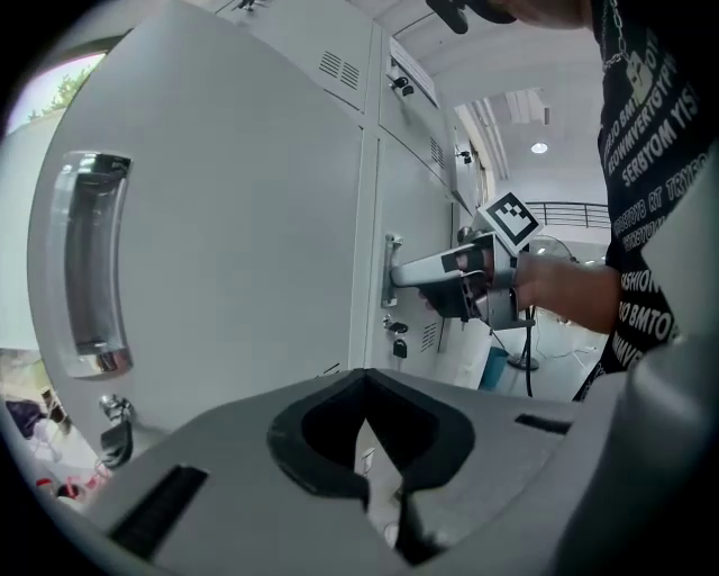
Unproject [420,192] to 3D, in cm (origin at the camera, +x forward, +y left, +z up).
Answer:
(29.0, -11.5, 17.9)

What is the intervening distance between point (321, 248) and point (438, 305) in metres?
0.18

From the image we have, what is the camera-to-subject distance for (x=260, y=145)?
0.10 m

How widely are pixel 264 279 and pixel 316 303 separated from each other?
2.28 inches

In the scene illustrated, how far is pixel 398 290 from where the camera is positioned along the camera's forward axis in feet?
0.88

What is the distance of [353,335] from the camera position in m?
0.22

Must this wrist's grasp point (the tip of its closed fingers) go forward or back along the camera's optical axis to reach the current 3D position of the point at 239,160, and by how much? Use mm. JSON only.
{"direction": "back", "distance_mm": 19}

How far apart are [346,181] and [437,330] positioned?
15.64 inches

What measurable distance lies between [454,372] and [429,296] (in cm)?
61.8

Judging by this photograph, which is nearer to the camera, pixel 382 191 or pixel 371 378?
pixel 371 378

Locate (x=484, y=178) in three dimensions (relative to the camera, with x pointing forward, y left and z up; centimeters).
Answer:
(410.1, -391.3, 341.9)

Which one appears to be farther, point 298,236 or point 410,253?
point 410,253

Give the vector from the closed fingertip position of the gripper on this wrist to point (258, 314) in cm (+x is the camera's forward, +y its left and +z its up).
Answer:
(0.6, 8.4, 3.2)

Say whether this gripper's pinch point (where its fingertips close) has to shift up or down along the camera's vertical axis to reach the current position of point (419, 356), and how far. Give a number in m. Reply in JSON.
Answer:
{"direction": "down", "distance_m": 0.105}

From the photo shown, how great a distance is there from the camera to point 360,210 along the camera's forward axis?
0.663 ft

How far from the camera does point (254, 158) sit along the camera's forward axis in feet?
0.32

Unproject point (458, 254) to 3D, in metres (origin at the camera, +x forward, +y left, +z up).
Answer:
(0.177, -0.113, 0.037)

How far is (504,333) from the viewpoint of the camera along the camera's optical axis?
1859mm

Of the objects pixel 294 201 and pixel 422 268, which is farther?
pixel 422 268

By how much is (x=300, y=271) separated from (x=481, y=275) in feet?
0.65

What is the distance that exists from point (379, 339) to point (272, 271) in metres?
0.19

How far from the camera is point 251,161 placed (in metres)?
0.10

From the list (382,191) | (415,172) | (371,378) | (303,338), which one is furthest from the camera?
(415,172)

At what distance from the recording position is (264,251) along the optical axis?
0.379 feet

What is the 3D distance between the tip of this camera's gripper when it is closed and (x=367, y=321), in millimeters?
125

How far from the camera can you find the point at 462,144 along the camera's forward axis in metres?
0.47

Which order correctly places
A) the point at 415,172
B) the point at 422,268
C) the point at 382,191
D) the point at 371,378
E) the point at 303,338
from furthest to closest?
1. the point at 415,172
2. the point at 382,191
3. the point at 422,268
4. the point at 303,338
5. the point at 371,378
